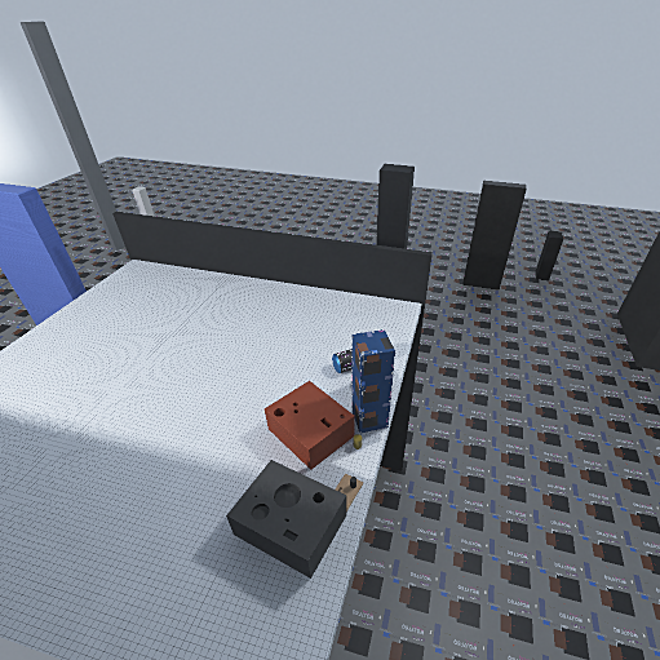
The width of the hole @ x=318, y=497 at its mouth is 21 mm.
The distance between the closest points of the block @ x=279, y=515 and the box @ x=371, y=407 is 182 mm.
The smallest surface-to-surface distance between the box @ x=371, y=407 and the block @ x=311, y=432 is 13 mm.
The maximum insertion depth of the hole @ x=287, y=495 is 12 mm.
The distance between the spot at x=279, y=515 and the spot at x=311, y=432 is 184 mm.
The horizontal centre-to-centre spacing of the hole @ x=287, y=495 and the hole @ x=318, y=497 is 56 mm.
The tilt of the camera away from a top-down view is 53°.
